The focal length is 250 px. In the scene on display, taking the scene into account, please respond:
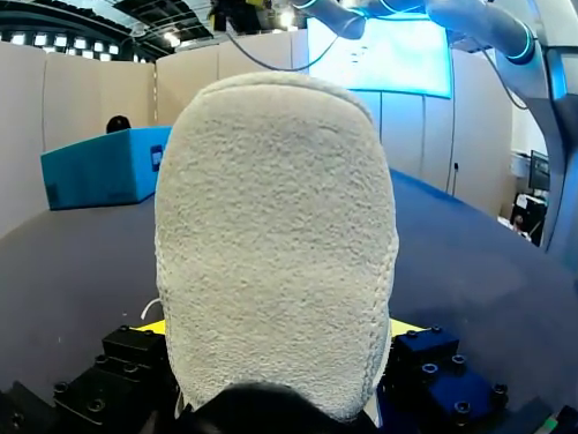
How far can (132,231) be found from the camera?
10.95 inches

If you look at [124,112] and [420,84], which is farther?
[124,112]

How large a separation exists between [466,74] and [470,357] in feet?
9.211

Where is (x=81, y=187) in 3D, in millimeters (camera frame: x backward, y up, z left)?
(-370, 66, 432)

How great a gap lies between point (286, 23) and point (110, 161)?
4884mm

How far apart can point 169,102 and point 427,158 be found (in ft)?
9.381

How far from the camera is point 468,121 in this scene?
1.845 meters

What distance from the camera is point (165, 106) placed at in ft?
7.819

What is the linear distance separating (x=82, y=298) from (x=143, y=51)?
18.920 ft

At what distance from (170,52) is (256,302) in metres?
6.026

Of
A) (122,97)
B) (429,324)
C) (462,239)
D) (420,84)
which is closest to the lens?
(429,324)

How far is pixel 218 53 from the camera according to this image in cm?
208.7

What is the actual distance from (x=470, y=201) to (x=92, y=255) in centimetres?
288.2

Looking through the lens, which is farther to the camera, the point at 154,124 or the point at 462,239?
the point at 154,124

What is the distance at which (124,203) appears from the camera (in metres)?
0.393

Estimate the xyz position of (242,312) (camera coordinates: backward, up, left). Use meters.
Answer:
(-0.050, -0.021, 0.010)

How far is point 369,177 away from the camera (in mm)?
51

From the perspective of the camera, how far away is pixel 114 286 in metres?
0.166

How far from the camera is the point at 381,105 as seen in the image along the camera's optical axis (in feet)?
6.414

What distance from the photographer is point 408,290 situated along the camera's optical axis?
171 millimetres

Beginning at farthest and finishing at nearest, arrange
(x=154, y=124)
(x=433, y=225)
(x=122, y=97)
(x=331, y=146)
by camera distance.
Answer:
(x=154, y=124)
(x=122, y=97)
(x=433, y=225)
(x=331, y=146)

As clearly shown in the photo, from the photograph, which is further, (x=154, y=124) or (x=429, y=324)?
(x=154, y=124)

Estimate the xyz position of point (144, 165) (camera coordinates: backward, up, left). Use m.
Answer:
(-0.414, 0.103, 0.283)
